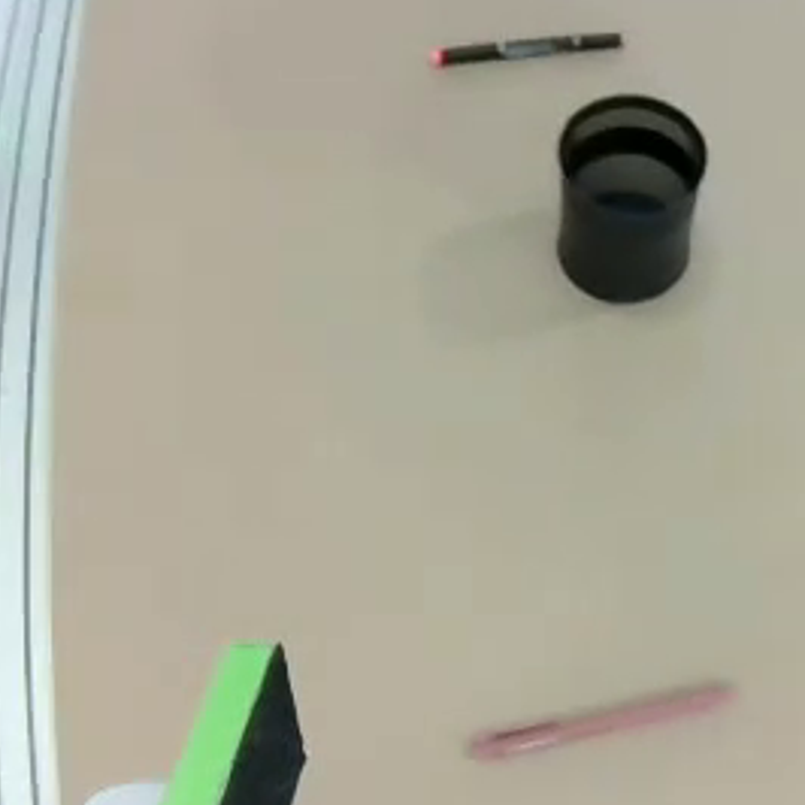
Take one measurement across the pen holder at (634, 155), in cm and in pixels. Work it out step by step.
Physical size ≈ 11.9 cm
Opposite edges: (632, 98), (632, 301)
Apparent size = 301 − 98 = 203 px
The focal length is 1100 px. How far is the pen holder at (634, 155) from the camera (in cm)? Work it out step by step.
Distance = focal length × physical size / apparent size = 1100 × 11.9 / 203 = 64.5 cm
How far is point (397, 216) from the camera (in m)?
0.689
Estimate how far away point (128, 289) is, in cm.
66.5
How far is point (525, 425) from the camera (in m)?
0.628
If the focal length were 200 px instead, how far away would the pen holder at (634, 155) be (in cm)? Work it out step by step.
Distance = focal length × physical size / apparent size = 200 × 11.9 / 203 = 11.7 cm
